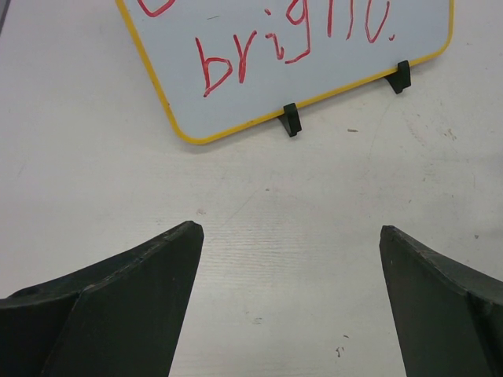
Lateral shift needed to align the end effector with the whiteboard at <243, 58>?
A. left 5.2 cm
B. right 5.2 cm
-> A
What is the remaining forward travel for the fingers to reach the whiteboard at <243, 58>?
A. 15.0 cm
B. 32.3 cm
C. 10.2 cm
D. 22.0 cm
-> D
